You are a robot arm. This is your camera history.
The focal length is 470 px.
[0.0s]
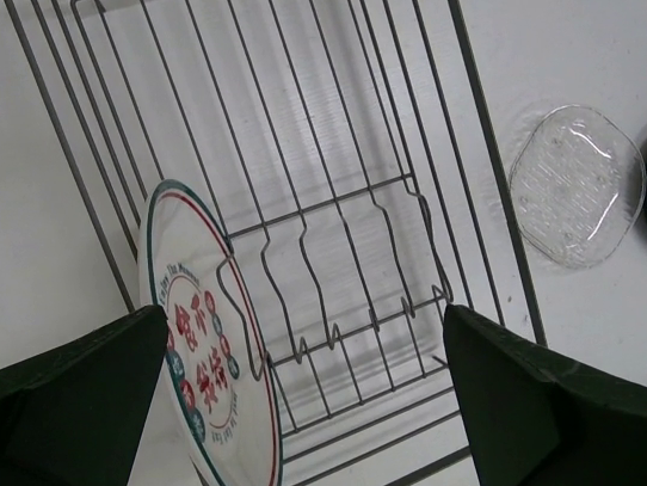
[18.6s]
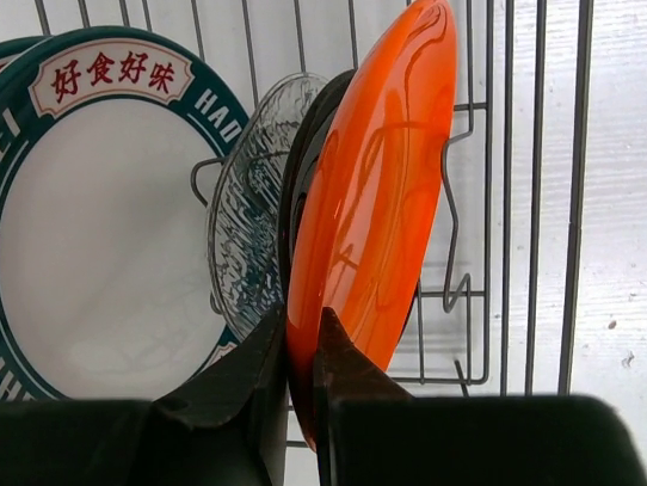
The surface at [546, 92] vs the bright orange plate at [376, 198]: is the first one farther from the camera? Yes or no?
yes
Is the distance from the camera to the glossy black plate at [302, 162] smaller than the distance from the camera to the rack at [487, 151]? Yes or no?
yes
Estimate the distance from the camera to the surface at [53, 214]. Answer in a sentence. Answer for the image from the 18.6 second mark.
The surface at [53, 214] lies at roughly 7.2 inches from the camera.
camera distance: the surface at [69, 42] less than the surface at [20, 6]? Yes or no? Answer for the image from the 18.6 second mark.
yes
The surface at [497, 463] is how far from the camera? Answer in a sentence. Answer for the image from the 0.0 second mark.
The camera depth at the surface at [497, 463] is 4.1 inches.
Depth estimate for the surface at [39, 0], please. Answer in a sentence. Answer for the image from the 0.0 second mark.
The depth of the surface at [39, 0] is 13.4 inches.
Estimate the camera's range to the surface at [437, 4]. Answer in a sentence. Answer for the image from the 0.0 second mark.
Measured from the camera, the surface at [437, 4] is 16.3 inches away.
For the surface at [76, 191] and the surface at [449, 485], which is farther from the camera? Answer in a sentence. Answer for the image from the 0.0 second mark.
Of the surface at [76, 191] and the surface at [449, 485], the more distant from the viewpoint is the surface at [449, 485].
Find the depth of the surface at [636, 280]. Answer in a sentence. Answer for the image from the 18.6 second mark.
Along the camera's viewing axis, the surface at [636, 280] is 11.1 inches out.
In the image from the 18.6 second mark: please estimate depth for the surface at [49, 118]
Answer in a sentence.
The photo places the surface at [49, 118] at a depth of 7.0 inches.
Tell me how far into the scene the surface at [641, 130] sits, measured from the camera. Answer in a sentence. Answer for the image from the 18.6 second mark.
From the lens, the surface at [641, 130] is about 10.4 inches away.
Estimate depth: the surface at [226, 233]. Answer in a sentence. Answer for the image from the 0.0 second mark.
The camera's distance to the surface at [226, 233] comes out to 14.7 inches.
